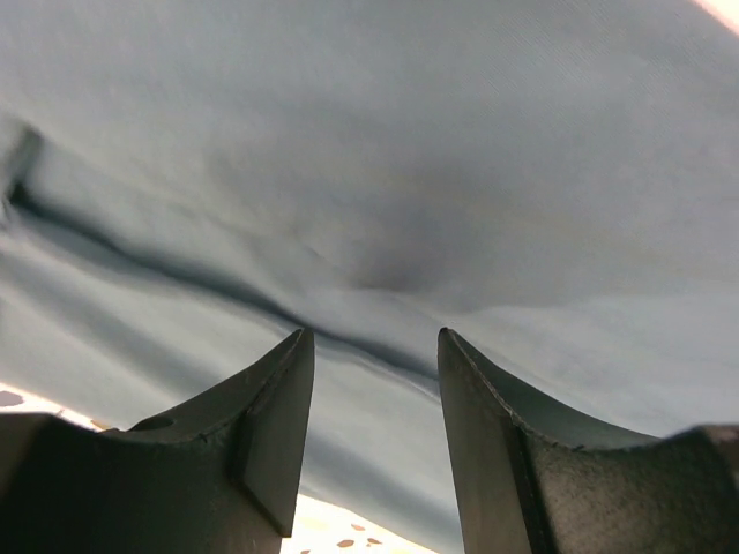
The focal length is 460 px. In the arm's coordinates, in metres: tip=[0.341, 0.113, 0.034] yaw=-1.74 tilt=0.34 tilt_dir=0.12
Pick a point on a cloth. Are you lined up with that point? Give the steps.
Cloth: at (375, 173)
Where the gripper would land: (381, 300)
Offset right in the picture ≈ -0.002 m
Offset up in the picture ≈ 0.049 m
Picture right, in the arm's axes = (cos(yaw), sin(yaw)) = (cos(-1.74), sin(-1.74)) = (-0.168, -0.986)
Picture up, in the arm's axes = (-sin(yaw), cos(yaw)) = (0.986, -0.168)
Move = offset right × picture right + offset up × picture up = -0.002 × (-0.168, -0.986) + 0.049 × (0.986, -0.168) = (0.049, -0.006) m
Target = tip + move = (0.341, 0.113) + (0.049, -0.006) = (0.390, 0.107) m
Length of the move = √(0.049² + (-0.006)²) = 0.049 m
Lined up (within 0.02 m)? 0.049 ≥ 0.02, so no
